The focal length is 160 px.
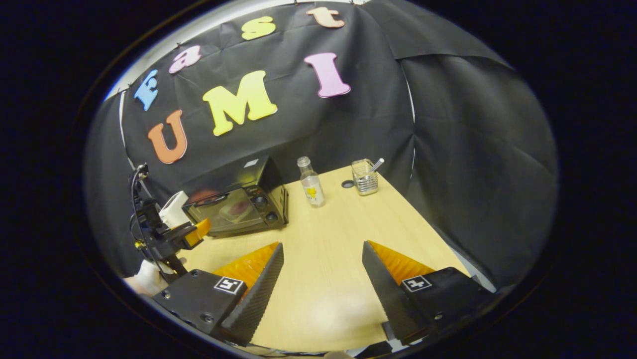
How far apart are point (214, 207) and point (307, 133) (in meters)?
0.571

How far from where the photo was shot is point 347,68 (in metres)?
0.605

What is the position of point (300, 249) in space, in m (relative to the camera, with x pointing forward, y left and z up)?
(0.420, 0.053, -0.212)

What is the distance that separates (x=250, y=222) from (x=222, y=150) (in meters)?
0.503

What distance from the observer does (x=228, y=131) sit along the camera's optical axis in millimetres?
681

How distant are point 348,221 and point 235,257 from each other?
0.398 metres

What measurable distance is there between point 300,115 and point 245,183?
49.2cm

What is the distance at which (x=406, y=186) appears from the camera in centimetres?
106.7

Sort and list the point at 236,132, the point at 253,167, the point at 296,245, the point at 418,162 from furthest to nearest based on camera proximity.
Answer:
1. the point at 418,162
2. the point at 236,132
3. the point at 253,167
4. the point at 296,245

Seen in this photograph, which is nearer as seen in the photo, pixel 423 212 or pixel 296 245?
pixel 296 245

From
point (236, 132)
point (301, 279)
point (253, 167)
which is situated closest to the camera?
point (301, 279)

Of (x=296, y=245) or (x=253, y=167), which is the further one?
(x=253, y=167)

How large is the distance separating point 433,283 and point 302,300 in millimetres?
338

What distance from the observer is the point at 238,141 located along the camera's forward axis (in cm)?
72.0

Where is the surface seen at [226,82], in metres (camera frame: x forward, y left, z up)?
(0.549, 0.475, 0.584)

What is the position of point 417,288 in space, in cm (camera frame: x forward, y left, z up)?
(5.6, -5.5, -6.6)

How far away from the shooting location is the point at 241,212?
1.517ft

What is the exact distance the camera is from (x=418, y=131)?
31.19 inches

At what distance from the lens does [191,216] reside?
435mm

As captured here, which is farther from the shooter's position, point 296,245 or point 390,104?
point 390,104

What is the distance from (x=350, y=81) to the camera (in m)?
0.646

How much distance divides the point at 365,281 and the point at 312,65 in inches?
38.11

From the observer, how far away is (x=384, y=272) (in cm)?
8.6
